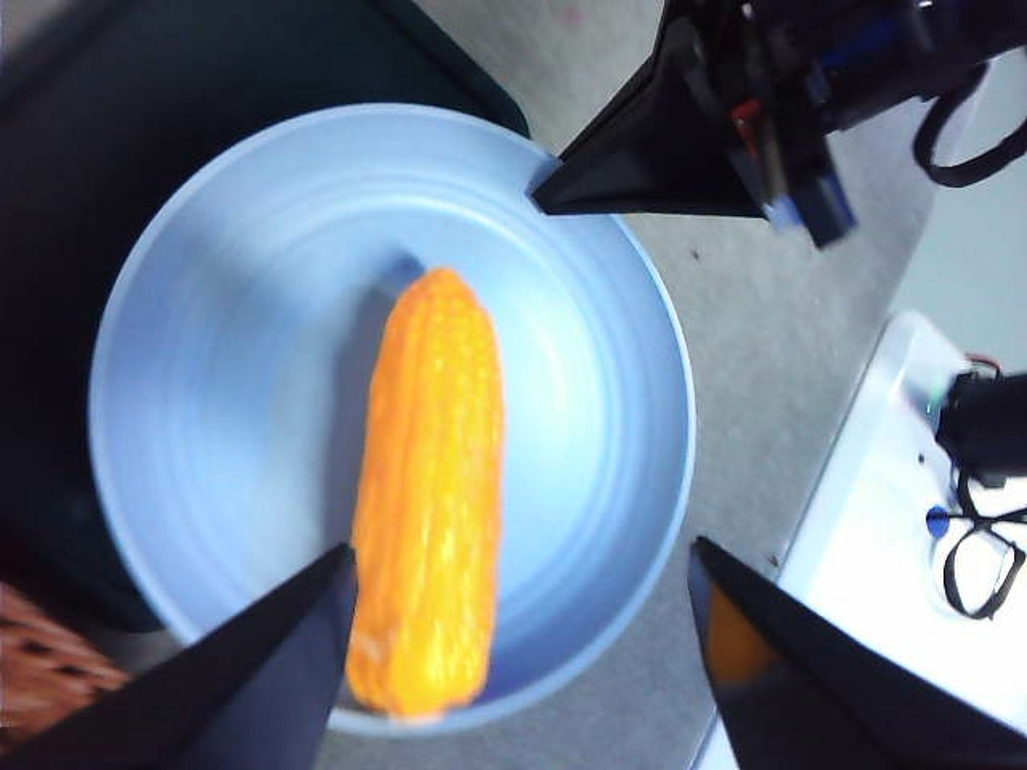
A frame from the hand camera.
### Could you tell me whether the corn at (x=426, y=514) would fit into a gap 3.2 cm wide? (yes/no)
no

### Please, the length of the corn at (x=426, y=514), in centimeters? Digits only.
14.1

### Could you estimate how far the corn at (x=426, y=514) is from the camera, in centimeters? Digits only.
21.6

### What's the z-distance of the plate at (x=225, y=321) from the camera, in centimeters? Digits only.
24.7

